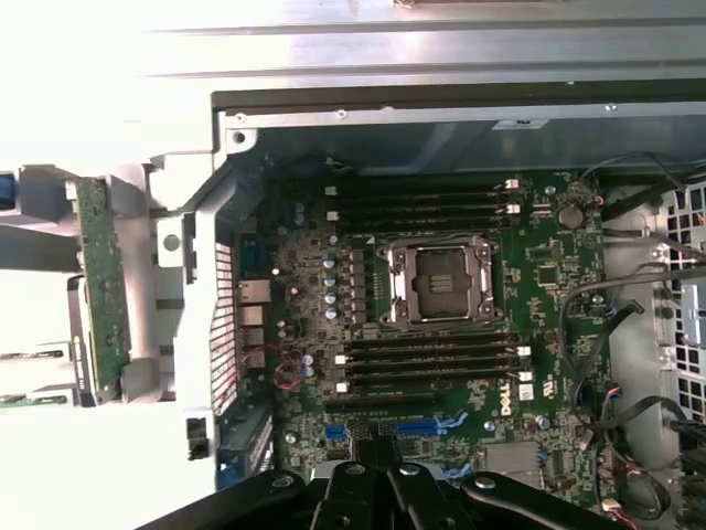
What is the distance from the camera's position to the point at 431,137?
27.9 cm

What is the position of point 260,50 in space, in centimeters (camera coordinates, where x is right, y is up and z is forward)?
(-8.1, 19.6, 38.5)

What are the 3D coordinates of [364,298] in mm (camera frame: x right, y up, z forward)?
(10, -23, 359)

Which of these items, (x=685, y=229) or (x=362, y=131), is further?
(x=685, y=229)

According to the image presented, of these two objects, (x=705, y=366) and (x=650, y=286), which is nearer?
(x=705, y=366)

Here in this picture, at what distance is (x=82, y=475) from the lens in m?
0.365

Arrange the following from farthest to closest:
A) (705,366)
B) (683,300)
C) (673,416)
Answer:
(673,416)
(705,366)
(683,300)

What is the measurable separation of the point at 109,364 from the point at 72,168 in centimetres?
18.3

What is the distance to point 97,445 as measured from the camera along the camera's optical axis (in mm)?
367

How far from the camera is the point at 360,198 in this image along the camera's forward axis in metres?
0.362

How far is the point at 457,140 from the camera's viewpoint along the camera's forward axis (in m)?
0.283

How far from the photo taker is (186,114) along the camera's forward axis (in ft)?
0.694

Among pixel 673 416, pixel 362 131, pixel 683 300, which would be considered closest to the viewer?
pixel 362 131

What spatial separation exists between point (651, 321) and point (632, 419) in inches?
3.41

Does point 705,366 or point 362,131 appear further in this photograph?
point 705,366

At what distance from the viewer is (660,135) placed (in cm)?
28.3

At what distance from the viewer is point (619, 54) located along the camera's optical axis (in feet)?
1.262

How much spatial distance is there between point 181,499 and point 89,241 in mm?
228

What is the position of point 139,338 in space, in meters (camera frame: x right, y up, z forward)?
(-0.182, -0.059, 0.370)

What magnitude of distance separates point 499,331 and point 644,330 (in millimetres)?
135

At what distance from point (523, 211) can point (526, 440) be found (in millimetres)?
192

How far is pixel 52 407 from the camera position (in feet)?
1.198

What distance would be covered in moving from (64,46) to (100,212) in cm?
18.1
